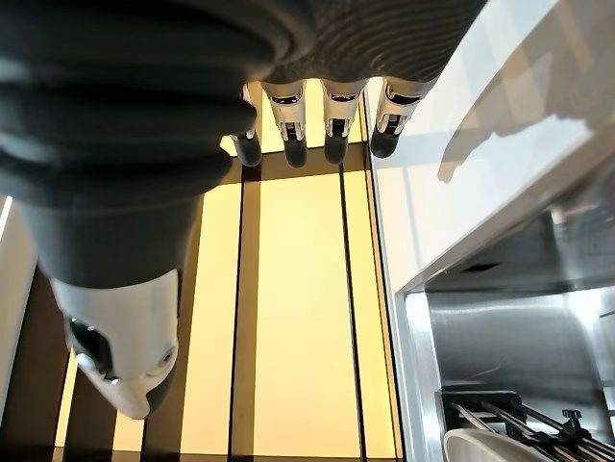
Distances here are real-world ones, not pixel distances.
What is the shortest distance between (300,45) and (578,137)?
13.2 centimetres

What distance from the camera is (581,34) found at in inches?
4.74

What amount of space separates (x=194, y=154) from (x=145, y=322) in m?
0.042

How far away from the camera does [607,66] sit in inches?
4.31

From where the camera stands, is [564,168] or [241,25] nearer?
[241,25]

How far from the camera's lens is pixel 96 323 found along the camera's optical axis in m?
0.069

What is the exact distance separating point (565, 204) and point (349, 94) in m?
0.135

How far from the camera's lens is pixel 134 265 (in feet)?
0.211

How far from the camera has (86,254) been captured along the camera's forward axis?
5.9cm

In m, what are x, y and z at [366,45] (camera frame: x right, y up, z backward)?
(0.019, 0.051, -0.078)

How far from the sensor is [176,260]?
0.071 meters

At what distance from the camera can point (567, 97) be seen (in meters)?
0.132

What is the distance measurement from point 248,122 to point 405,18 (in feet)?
0.144

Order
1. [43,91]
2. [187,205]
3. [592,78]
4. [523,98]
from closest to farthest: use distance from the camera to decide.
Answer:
[43,91] < [187,205] < [592,78] < [523,98]

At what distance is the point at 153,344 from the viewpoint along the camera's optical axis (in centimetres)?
7.8

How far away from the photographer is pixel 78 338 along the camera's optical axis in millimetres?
70

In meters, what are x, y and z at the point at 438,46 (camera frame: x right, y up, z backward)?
(0.039, 0.053, -0.081)

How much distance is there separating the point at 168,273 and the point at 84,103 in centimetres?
3.7

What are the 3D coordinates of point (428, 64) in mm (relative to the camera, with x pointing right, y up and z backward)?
(39, 52, -88)

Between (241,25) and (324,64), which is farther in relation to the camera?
(324,64)

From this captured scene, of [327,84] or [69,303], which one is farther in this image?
[327,84]

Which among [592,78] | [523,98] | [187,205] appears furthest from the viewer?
[523,98]

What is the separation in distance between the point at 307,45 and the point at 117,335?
8.0cm
